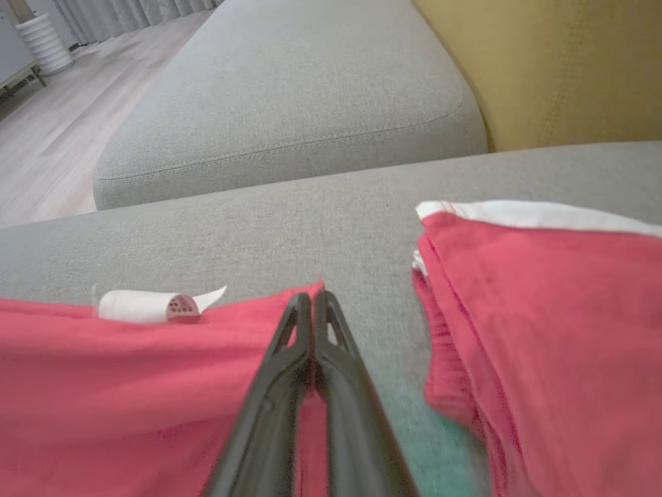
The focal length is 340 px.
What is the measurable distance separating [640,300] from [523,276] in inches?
1.53

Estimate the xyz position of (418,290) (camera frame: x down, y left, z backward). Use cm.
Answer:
(2.2, -4.4, -17.5)

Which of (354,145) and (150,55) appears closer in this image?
(354,145)

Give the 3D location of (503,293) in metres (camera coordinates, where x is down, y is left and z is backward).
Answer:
(0.017, -0.063, -0.128)

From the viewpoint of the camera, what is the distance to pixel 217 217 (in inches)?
10.76

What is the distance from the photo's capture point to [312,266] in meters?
0.210

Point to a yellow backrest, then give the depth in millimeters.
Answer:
(590, 63), 322 millimeters

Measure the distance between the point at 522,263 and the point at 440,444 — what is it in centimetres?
7.9

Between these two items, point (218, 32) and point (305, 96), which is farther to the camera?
point (218, 32)

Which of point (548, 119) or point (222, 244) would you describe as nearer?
point (222, 244)

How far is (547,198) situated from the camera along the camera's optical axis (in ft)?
0.786

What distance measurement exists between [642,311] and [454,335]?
0.067 m

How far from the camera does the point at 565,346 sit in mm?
113

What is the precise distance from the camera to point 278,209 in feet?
0.884

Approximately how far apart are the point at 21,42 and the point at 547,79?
3211 millimetres

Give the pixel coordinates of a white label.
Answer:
[156, 305]

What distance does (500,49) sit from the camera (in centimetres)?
41.1

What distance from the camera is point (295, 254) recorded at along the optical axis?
0.221 metres

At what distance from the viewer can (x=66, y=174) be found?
1.274m
